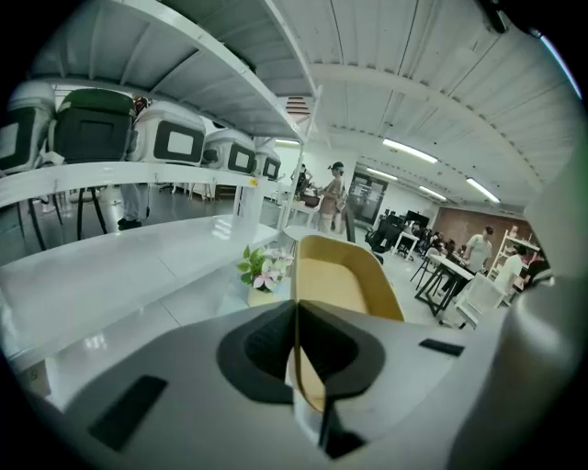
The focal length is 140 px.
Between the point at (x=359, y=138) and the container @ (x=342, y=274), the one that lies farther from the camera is the point at (x=359, y=138).
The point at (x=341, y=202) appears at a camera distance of 2.4 metres.
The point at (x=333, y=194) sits 2.3 metres from the camera.
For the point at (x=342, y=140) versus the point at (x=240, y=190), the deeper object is the point at (x=342, y=140).
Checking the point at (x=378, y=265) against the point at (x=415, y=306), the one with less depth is the point at (x=378, y=265).
